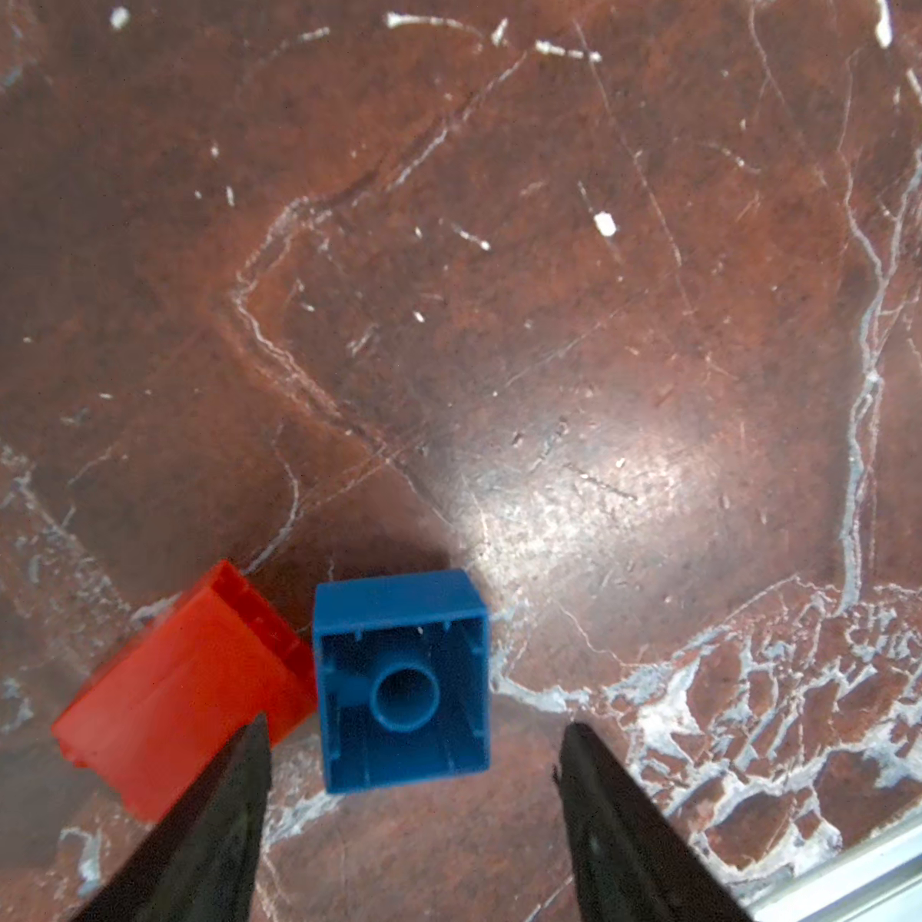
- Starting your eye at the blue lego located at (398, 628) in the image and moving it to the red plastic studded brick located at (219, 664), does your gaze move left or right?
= left
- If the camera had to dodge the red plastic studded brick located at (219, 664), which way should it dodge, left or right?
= right
